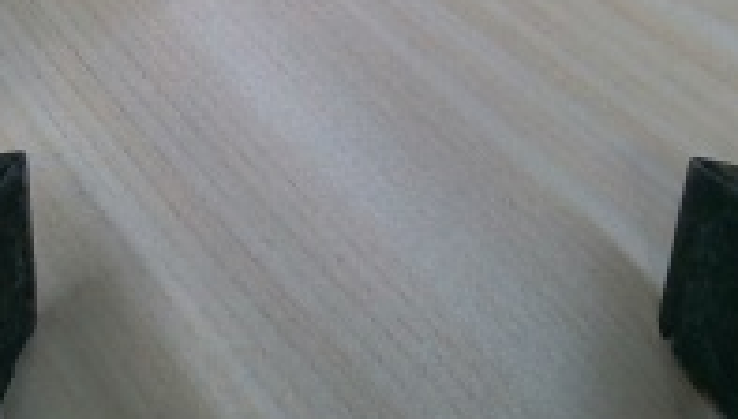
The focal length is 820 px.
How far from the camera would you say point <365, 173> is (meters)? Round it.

0.11 meters

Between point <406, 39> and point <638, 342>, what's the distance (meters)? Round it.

0.05 meters

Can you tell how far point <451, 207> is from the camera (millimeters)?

113 millimeters

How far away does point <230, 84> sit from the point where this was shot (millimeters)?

117 millimeters

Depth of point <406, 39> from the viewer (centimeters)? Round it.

12 centimeters

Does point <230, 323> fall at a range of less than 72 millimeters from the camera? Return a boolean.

False

